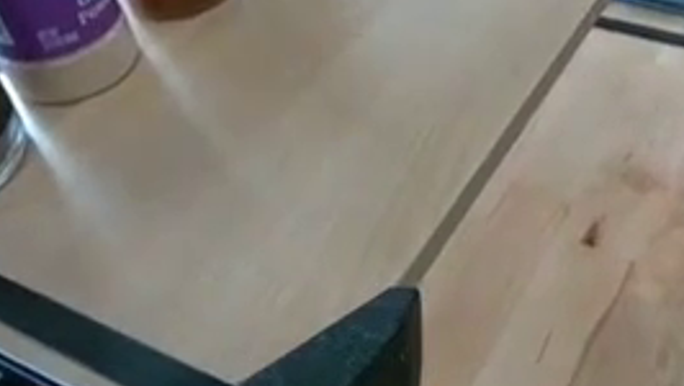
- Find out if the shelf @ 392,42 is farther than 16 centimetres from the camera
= Yes.
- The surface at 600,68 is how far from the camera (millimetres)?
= 514
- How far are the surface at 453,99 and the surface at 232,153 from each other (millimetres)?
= 78
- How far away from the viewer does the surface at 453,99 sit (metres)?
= 0.292
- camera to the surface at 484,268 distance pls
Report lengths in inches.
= 16.6
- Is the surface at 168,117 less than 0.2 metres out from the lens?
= No.
